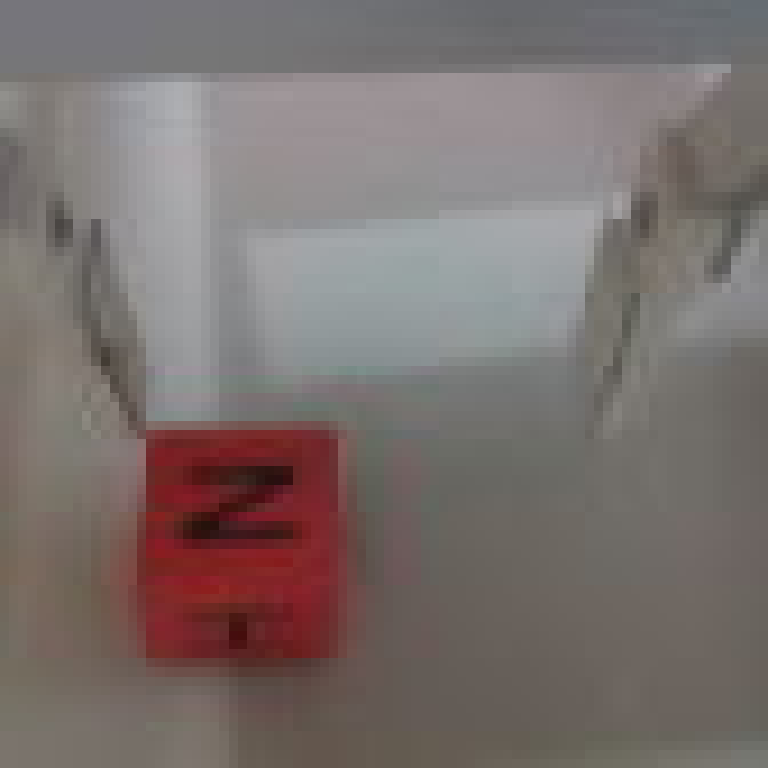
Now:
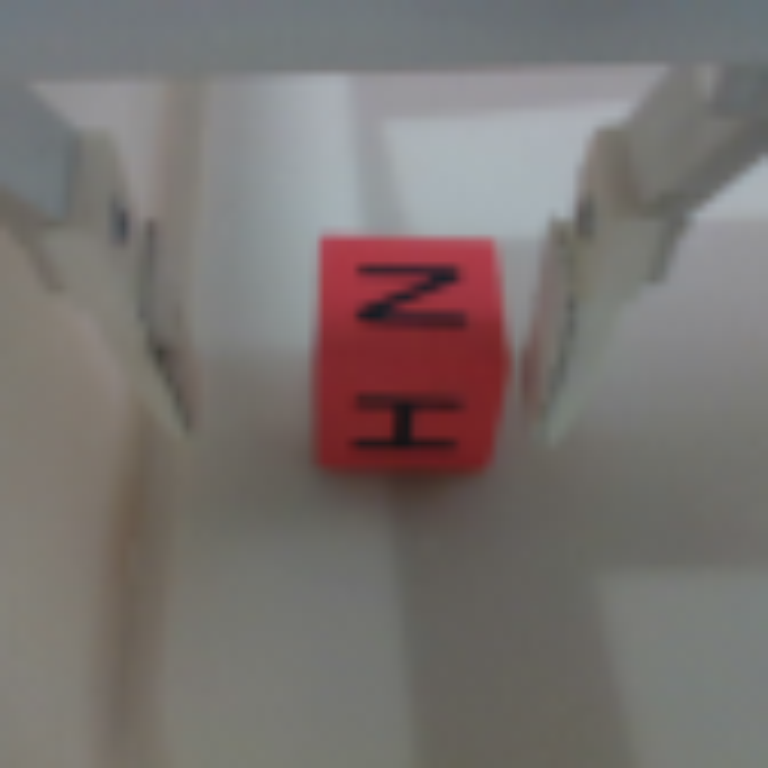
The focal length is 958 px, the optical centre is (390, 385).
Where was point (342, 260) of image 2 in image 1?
[172, 462]
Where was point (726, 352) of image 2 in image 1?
[580, 498]
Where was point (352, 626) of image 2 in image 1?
out of view
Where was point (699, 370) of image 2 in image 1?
[552, 521]
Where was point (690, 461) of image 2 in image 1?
[540, 629]
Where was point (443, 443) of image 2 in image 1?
[285, 640]
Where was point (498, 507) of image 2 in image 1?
[345, 695]
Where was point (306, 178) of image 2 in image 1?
[155, 303]
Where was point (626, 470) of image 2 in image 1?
[476, 643]
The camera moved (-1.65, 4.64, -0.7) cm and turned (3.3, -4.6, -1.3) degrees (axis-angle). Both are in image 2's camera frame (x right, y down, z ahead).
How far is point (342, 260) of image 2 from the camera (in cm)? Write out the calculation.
Same point in image 1: (172, 462)
Lens distortion: small
With the camera's turn undone = (172, 462) rotated by (-3.3, 4.6, 1.3) degrees = (248, 512)
Disparity in y = 512 - 260 = 252 px
Pixels from centre = 512 - 385 = 127 px
Depth = (focal length * move down - pixels from centre * move ahead) / disparity = (958 * 4.64 - 127 * (-0.7)) / 252 = (4445.12 - (-88.9)) / 252 = 4534.02 / 252 = 18.0 cm
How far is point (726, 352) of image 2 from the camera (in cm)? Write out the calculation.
Same point in image 1: (580, 498)
Lens distortion: small
With the camera's turn undone = (580, 498) rotated by (-3.3, 4.6, 1.3) degrees = (660, 562)
Disparity in y = 562 - 352 = 210 px
Pixels from centre = 562 - 385 = 177 px
Depth = (focal length * move down - pixels from centre * move ahead) / disparity = (958 * 4.64 - 177 * (-0.7)) / 210 = (4445.12 - (-123.9)) / 210 = 4569.02 / 210 = 21.8 cm
